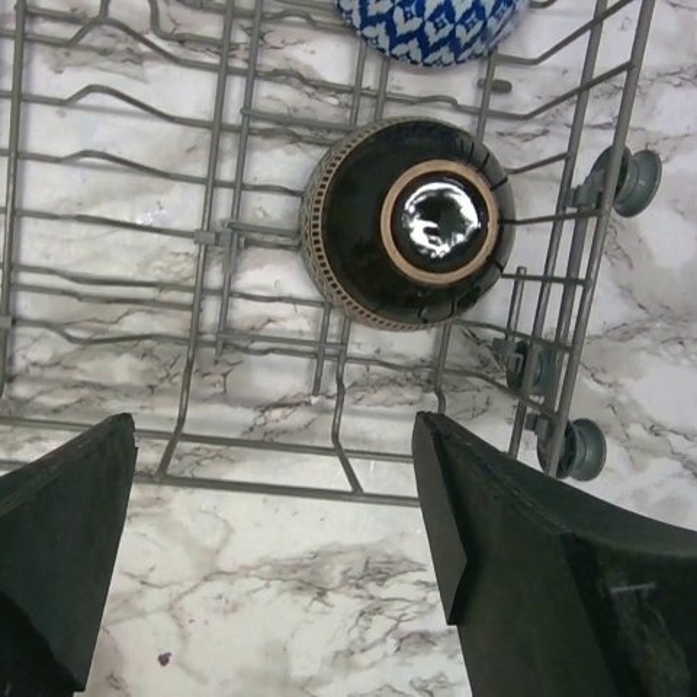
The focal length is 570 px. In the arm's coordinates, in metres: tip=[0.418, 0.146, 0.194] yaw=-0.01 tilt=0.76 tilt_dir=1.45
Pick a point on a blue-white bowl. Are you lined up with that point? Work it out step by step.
Blue-white bowl: at (421, 32)
Where the gripper would land, going straight down: (260, 353)
Gap right in the picture: about 0.080 m
Gap up in the picture: about 0.156 m
Picture right, in the arm's axes = (cos(yaw), sin(yaw)) = (cos(-0.01), sin(-0.01)) = (1.000, -0.010)
Picture up, in the arm's axes = (-sin(yaw), cos(yaw)) = (0.010, 1.000)
Move = gap right * picture right + gap up * picture up = 0.080 * (1.000, -0.010) + 0.156 * (0.010, 1.000) = (0.082, 0.155) m
New position = tip + move = (0.418, 0.146) + (0.082, 0.155) = (0.500, 0.301) m
Distance to move = sqrt(0.082^2 + 0.155^2) = 0.175 m
Lined up (within 0.02 m)? 0.175 >= 0.02, so no
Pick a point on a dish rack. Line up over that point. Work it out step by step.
Dish rack: at (583, 199)
Where the gripper would land, going straight down: (260, 353)
Gap right in the picture: about 0.137 m
Gap up in the picture: about 0.070 m
Picture right, in the arm's axes = (cos(yaw), sin(yaw)) = (cos(-0.01), sin(-0.01)) = (1.000, -0.010)
Picture up, in the arm's axes = (-sin(yaw), cos(yaw)) = (0.010, 1.000)
Move = gap right * picture right + gap up * picture up = 0.137 * (1.000, -0.010) + 0.070 * (0.010, 1.000) = (0.138, 0.069) m
New position = tip + move = (0.418, 0.146) + (0.138, 0.069) = (0.556, 0.215) m
Distance to move = sqrt(0.138^2 + 0.069^2) = 0.154 m
Lined up before the move (within 0.02 m)? 0.154 >= 0.02, so no
